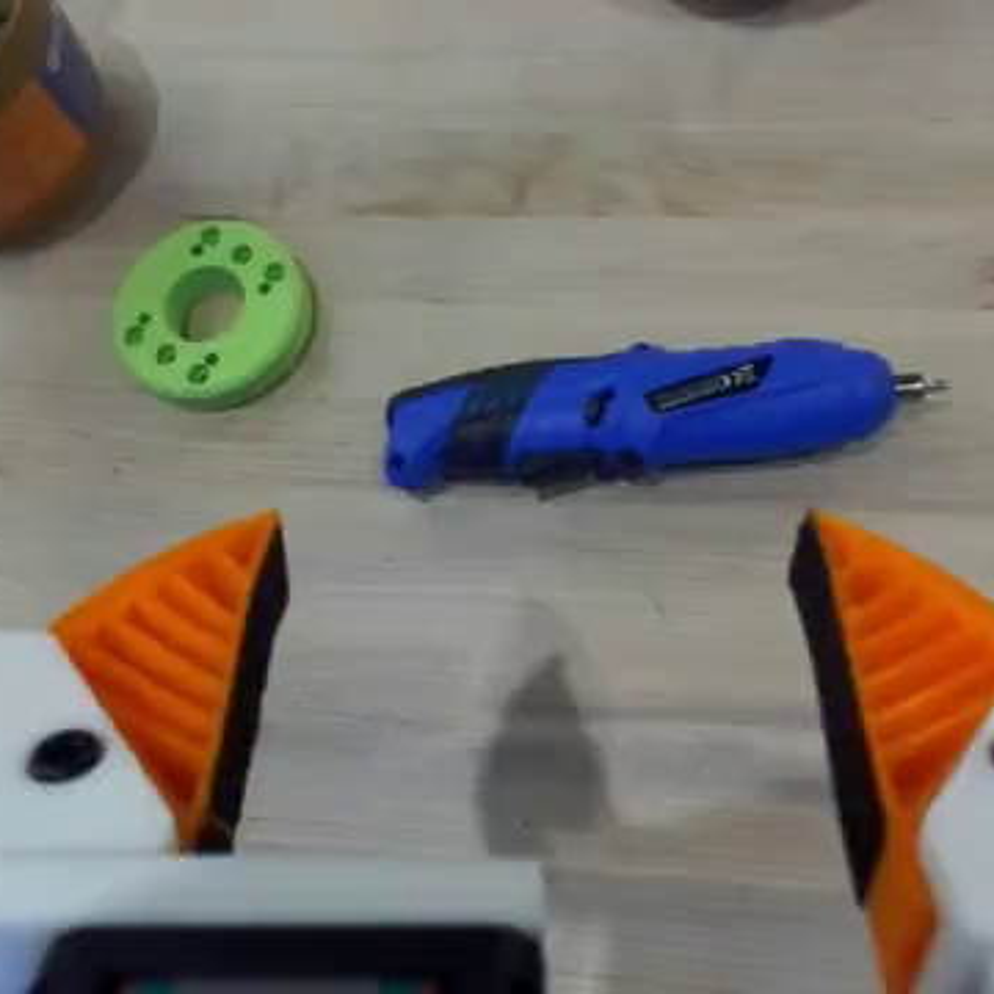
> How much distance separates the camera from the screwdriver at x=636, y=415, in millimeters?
391 millimeters
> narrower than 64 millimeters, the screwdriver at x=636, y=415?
Yep
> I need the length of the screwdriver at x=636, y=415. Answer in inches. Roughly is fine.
9 inches
